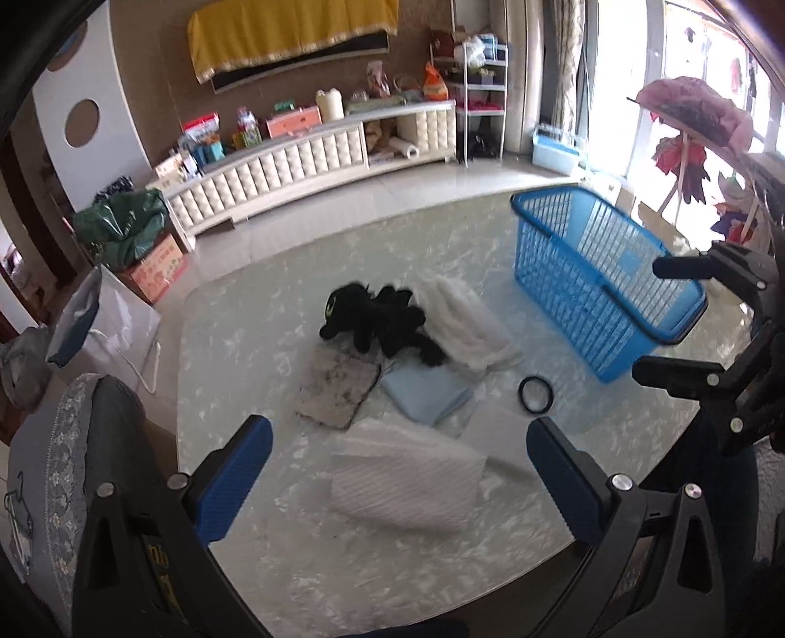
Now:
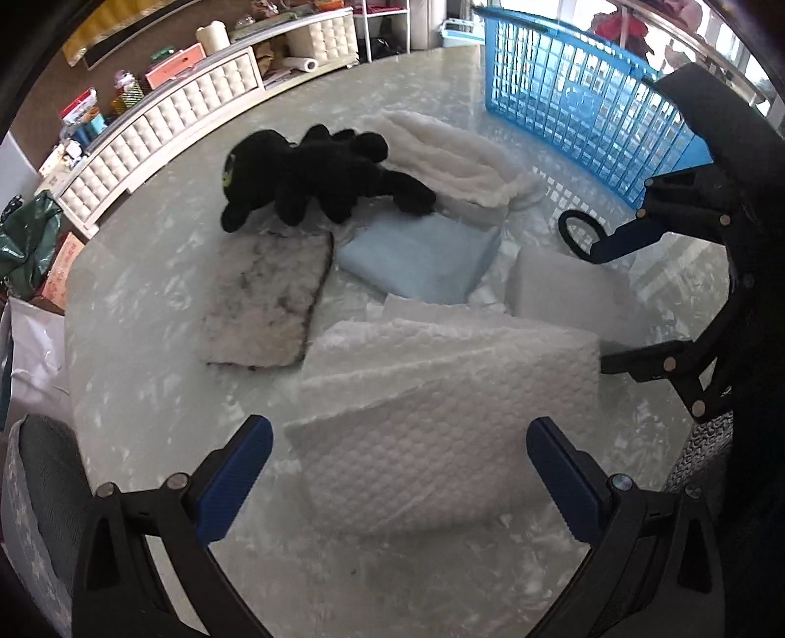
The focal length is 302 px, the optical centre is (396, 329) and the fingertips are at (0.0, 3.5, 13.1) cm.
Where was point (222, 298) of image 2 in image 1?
[313, 381]
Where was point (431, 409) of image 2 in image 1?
[394, 465]
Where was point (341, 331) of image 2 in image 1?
[367, 422]
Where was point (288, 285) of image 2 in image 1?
[350, 387]
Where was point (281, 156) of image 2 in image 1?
[362, 309]
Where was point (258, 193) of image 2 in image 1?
[345, 326]
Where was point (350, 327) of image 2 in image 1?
[371, 421]
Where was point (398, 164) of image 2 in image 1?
[432, 325]
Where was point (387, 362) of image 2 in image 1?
[382, 441]
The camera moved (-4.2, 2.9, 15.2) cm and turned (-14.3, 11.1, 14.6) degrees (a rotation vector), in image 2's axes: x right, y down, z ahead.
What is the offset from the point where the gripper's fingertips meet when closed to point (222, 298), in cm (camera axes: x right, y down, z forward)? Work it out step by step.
In image 1: (313, 381)
Lens distortion: too large to triangulate
Estimated depth ≈ 16.8 cm
Right of the camera ≈ -11.1 cm
Down from the camera ≈ -1.9 cm
Offset = (right, down, depth) − fingertips = (-11.1, -1.9, 16.8) − (0.0, 3.5, 13.1) = (-11.1, -5.4, 3.7) cm
Between the fingers? no
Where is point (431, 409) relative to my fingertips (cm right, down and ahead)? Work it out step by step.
In image 1: (394, 465)
Lens distortion: small
Without the rotation = (394, 465) rotated by (14.3, -11.1, -14.6) degrees = (361, 387)
Shift in x = 361 − 431 = -70 px
Pixels from centre = 361 − 396 = -35 px
Depth = (focal length × move right − pixels from centre × move ahead) / shift = (302 × (-4.2) − (-35) × 15.2) / (-70) = (-1268.4 − (-532)) / (-70) = -736.4 / (-70) = 10.5 cm
Right of the camera = (x − centre x) × depth / focal length = (431 − 396) × 10.5 / 302 = 1.2 cm
Down from the camera = (y − centre y) × depth / focal length = (409 − 329) × 10.5 / 302 = 2.8 cm
Offset = (right, down, depth) − fingertips = (1.2, 2.8, 10.5) − (0.0, 3.5, 13.1) = (1.2, -0.7, -2.6) cm
Between the fingers? maybe
